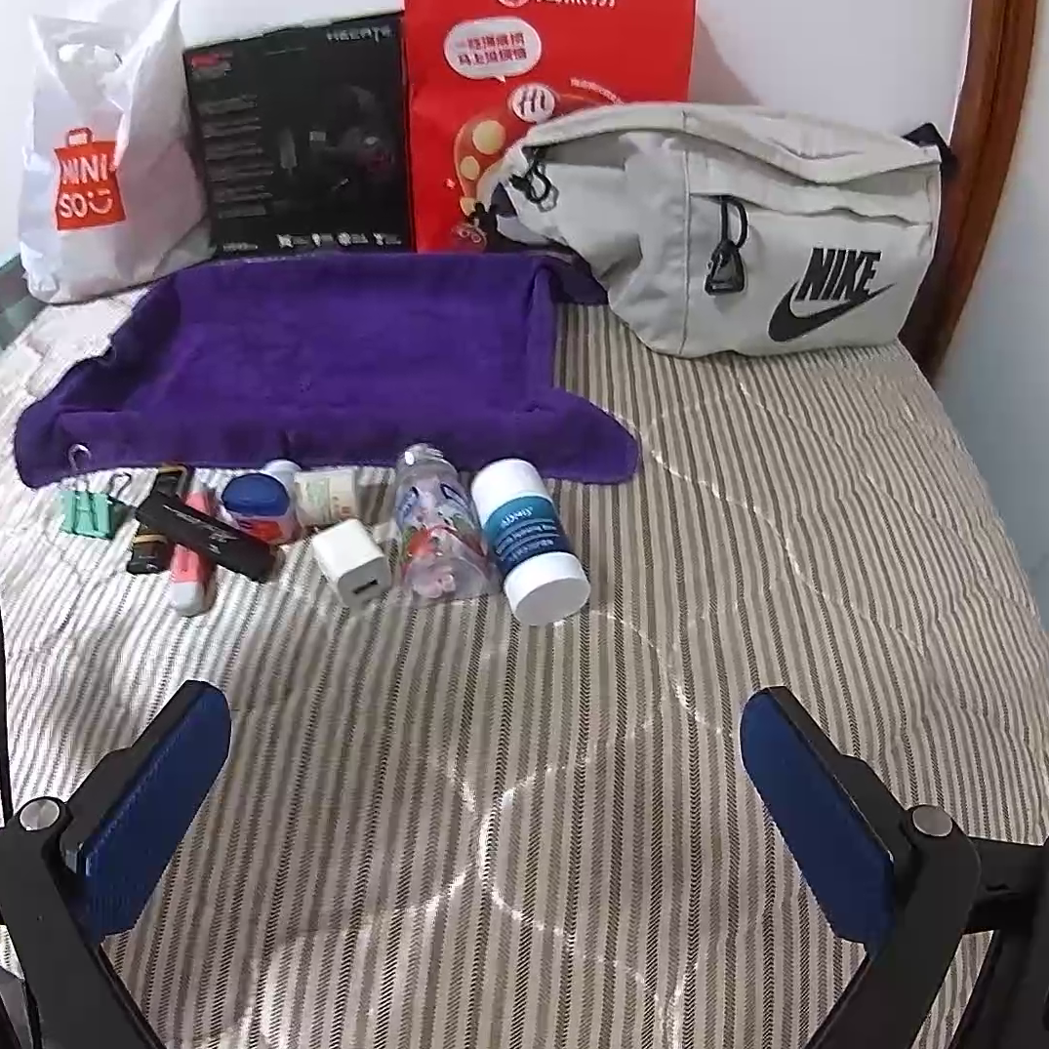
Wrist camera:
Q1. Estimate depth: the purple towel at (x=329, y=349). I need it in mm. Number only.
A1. 411

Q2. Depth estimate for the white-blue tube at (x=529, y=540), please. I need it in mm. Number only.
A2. 260

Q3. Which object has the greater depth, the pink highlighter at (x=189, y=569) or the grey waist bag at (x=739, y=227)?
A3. grey waist bag

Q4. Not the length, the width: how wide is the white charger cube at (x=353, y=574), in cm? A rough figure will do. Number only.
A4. 3

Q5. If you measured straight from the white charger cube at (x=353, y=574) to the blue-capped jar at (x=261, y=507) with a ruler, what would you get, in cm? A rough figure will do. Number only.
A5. 6

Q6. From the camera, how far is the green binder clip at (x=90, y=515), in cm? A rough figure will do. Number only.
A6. 30

